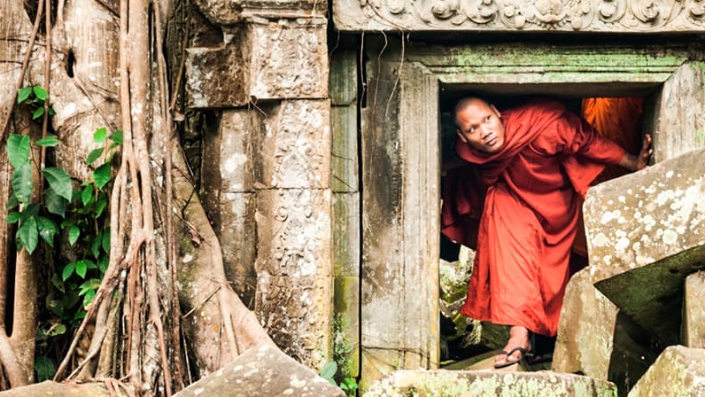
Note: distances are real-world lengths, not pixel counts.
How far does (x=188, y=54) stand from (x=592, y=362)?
7.81 feet

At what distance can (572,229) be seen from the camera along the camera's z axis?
640 cm

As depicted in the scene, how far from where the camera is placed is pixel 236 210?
5063 millimetres

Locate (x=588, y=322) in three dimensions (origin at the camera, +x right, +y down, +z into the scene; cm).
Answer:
(102, 54, 458)

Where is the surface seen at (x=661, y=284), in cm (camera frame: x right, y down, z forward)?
(112, 31, 382)

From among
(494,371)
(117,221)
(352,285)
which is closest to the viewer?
(494,371)

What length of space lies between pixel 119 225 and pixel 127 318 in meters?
0.40

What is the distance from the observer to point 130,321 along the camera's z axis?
4.16 m

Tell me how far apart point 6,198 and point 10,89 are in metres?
0.50

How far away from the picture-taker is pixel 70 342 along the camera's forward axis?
458 centimetres

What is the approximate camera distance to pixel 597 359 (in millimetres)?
4453

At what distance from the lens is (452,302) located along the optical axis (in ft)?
25.6

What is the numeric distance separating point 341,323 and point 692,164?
1.97m

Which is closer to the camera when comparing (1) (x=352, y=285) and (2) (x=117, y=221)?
(2) (x=117, y=221)

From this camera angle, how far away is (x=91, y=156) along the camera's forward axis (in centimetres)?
446

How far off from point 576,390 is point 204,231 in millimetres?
2200

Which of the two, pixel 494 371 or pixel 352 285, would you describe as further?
pixel 352 285

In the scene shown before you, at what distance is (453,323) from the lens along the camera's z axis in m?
7.59

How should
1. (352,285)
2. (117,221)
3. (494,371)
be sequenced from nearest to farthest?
(494,371), (117,221), (352,285)

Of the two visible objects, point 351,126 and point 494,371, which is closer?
point 494,371

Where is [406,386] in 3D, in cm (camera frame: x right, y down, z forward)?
(17, 59, 328)

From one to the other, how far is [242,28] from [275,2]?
0.98 ft

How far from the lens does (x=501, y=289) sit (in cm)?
613
